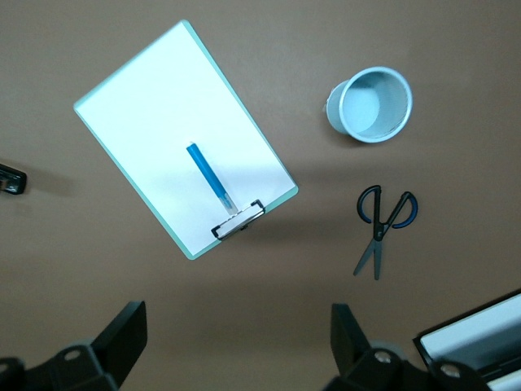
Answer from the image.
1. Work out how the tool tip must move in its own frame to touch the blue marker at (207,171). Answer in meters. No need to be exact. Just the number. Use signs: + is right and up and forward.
-0.07, 0.06, 0.33
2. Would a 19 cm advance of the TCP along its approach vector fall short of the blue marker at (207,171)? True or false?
true
